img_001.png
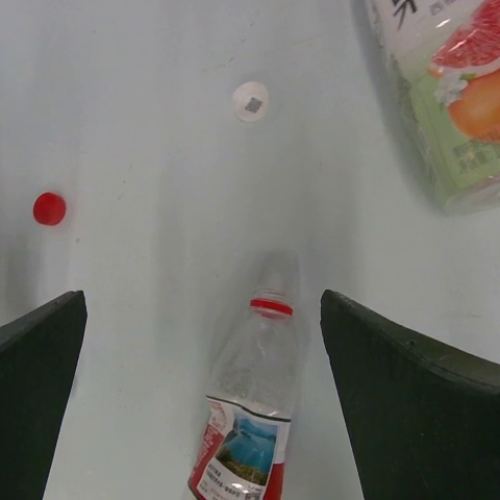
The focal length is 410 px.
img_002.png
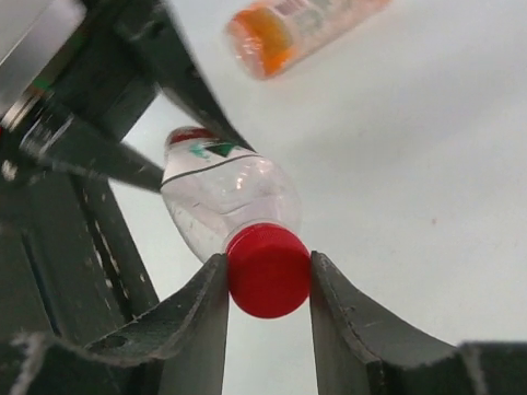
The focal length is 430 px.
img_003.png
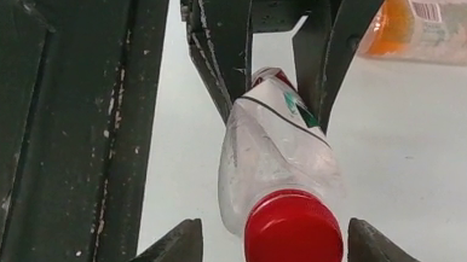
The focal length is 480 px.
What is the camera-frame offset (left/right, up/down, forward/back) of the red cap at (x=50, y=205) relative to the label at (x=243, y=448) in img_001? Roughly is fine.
left 0.17 metres, up 0.16 metres, forward 0.15 metres
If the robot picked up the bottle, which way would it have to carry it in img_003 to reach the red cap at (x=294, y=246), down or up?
down
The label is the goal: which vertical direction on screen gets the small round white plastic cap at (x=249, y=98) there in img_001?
down
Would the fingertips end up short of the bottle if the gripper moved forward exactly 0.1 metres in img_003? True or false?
false
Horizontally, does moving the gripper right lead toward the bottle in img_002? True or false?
false
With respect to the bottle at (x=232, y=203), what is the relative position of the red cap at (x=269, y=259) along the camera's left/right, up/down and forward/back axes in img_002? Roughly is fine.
right 0.02 metres, down 0.02 metres, back 0.05 metres
